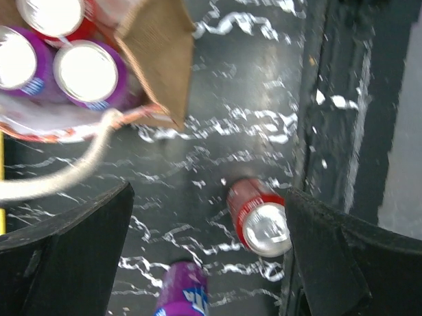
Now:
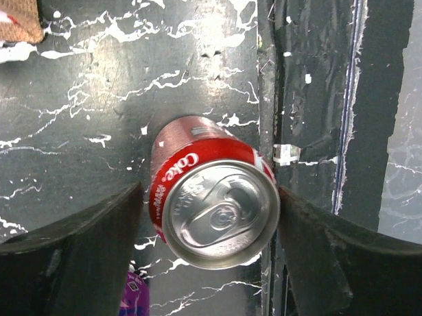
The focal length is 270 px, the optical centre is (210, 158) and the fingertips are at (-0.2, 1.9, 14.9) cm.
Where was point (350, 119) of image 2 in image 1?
[351, 192]
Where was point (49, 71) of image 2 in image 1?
[181, 144]
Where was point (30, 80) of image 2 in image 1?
[171, 147]
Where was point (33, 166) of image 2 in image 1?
[161, 192]
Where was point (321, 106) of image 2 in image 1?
[332, 182]
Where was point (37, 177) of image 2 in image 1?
[161, 199]
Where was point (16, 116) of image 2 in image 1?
[159, 164]
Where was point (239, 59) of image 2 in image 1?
[283, 149]
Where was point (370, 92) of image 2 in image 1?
[365, 177]
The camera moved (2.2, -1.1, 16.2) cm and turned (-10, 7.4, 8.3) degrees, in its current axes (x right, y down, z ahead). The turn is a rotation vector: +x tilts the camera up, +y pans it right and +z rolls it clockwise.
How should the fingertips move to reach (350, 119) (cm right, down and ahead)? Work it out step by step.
Same point in image 1: (351, 192)
Lens distortion: small
Corrected for the turn = (351, 192) rotated by (10, -7.4, -8.3) degrees = (309, 127)
Parallax in x = 309 - 350 = -41 px
Pixels from centre = 309 - 210 = 99 px
Depth = (focal length · move right - pixels from centre · move ahead) / parallax = (270 · 2.2 - 99 · 16.2) / (-41) = (594 - 1603.8) / (-41) = -1009.8 / (-41) = 24.6 cm
Right of the camera ≈ 12.9 cm
Down from the camera ≈ -3.6 cm
From the fingertips = (right, down, depth) - fingertips = (12.9, -3.6, 24.6) - (-0.2, 1.9, 14.9) = (13.1, -5.5, 9.7) cm
Is that point where the fingertips would close? no
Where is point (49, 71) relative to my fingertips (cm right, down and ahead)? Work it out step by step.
Same point in image 1: (181, 144)
Lens distortion: small
Corrected for the turn = (181, 144) rotated by (10, -7.4, -8.3) degrees = (139, 102)
Parallax in x = 139 - 49 = 90 px
Pixels from centre = 139 - 210 = -71 px
Depth = (focal length · move right - pixels from centre · move ahead) / parallax = (270 · 2.2 - (-71) · 16.2) / 90 = (594 - (-1150.2)) / 90 = 1744.2 / 90 = 19.4 cm
Right of the camera ≈ -11.8 cm
Down from the camera ≈ -6.3 cm
From the fingertips = (right, down, depth) - fingertips = (-11.8, -6.3, 19.4) - (-0.2, 1.9, 14.9) = (-11.6, -8.2, 4.5) cm
Is that point where the fingertips would close? no
